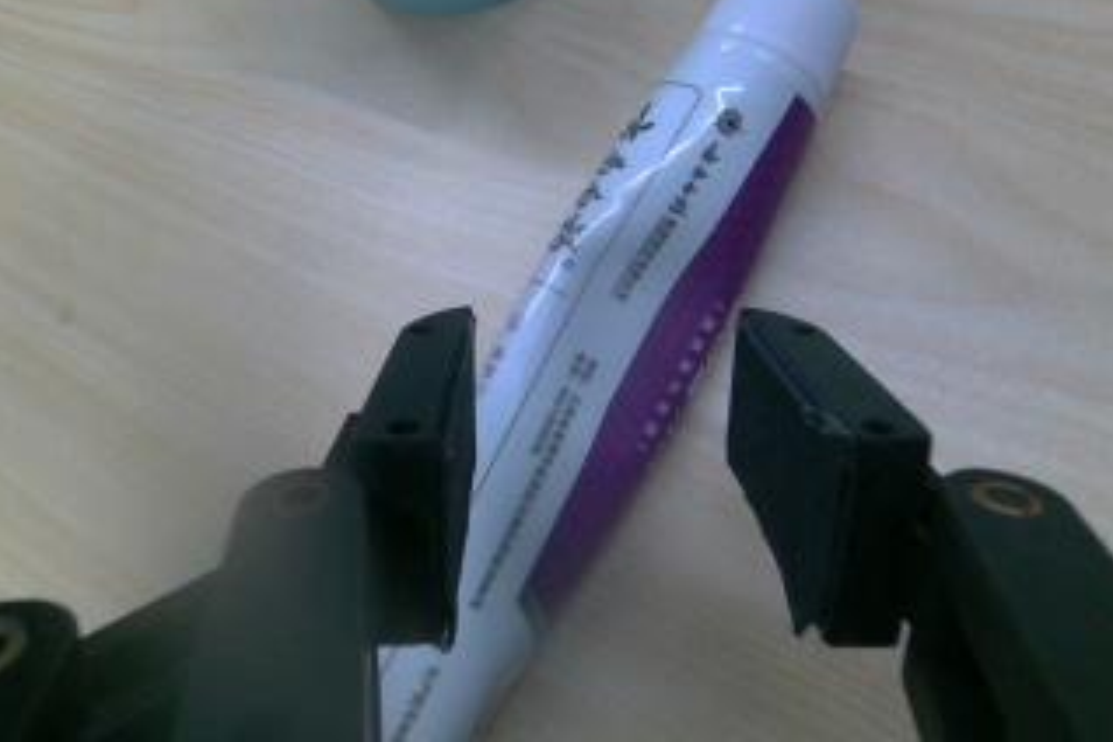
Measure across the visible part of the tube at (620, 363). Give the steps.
True span: about 3.5 cm
Edges: (515, 308), (685, 398)
Apparent span = sqrt((685 - 515)^2 + (398 - 308)^2) = 192 px
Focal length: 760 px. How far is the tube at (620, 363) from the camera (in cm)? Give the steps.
Depth = focal length * true span / apparent span = 760 * 3.5 / 192 = 13.9 cm
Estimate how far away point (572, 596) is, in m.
0.14
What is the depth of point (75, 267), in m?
0.20
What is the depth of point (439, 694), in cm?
11.8
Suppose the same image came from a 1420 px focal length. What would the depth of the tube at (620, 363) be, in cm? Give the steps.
Depth = focal length * true span / apparent span = 1420 * 3.5 / 192 = 25.9 cm
